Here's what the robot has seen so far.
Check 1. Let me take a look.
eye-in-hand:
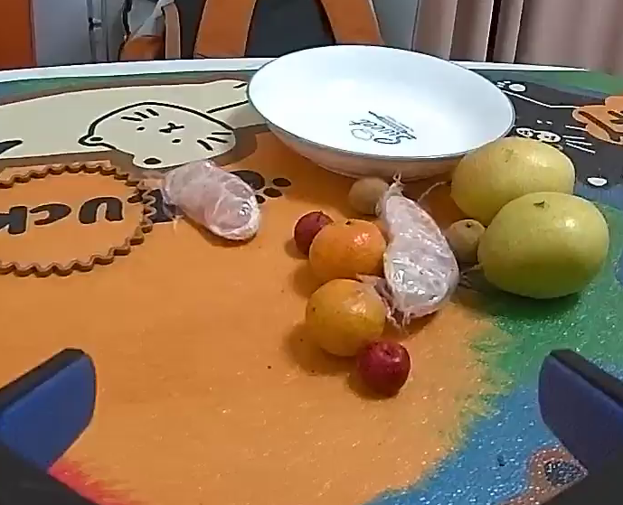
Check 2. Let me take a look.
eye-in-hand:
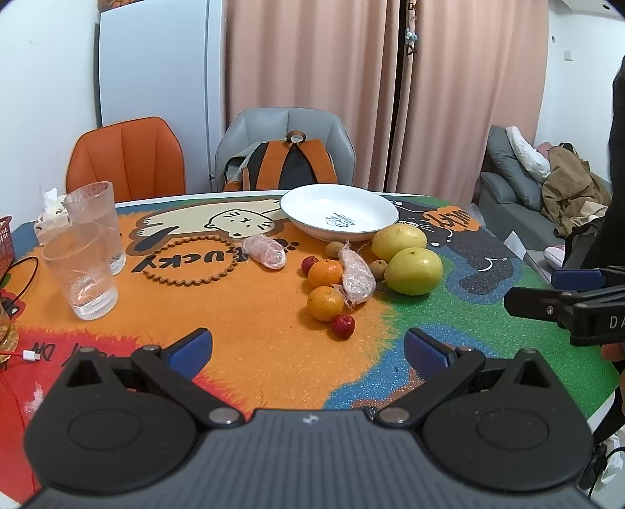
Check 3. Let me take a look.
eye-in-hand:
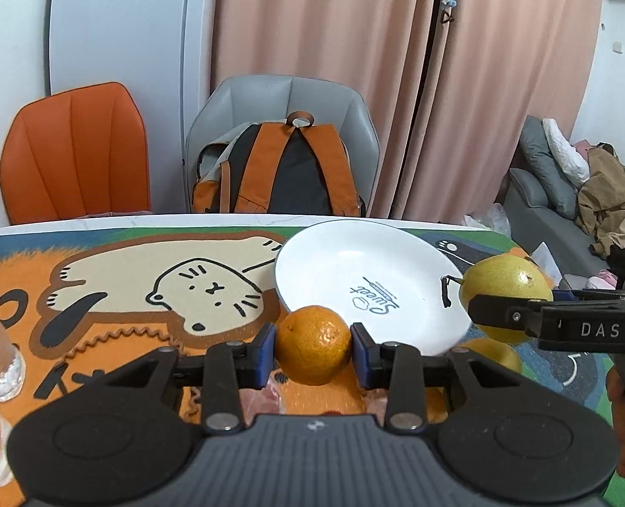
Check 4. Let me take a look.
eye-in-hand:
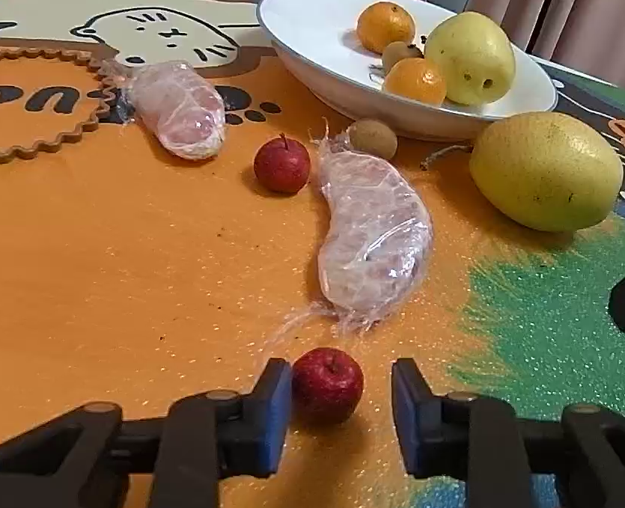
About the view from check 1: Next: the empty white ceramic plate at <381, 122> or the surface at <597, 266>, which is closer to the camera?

The closer one is the surface at <597, 266>.

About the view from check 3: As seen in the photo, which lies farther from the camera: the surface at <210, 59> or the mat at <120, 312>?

That would be the surface at <210, 59>.

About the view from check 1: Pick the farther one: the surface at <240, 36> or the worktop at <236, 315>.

It would be the surface at <240, 36>.

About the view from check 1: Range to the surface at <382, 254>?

Close to 37.5 cm.

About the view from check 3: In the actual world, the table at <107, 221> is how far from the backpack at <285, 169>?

Estimated: 38.8 cm.

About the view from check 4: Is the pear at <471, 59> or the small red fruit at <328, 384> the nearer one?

The small red fruit, by the look of it.

